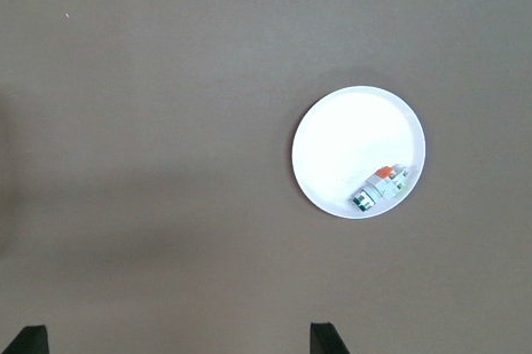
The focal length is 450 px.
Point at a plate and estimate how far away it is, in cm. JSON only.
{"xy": [360, 130], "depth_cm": 61.9}
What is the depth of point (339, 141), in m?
0.623
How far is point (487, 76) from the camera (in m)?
0.609
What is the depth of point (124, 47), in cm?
61.1
